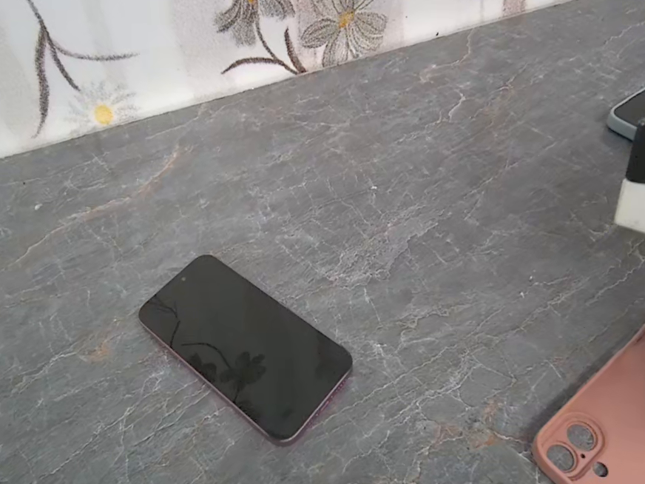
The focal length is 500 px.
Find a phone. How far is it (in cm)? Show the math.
Pixel: (242, 349)
Edge pixels: (209, 384), (281, 302)
Apparent size = √((281 - 209)² + (384 - 302)²) = 109 px
Real size ≈ 6.9 cm
Depth = focal length × real size / apparent size = 500 × 6.9 / 109 = 31.7 cm
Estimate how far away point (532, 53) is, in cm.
51.3
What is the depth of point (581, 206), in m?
0.377
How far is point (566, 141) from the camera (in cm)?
42.3
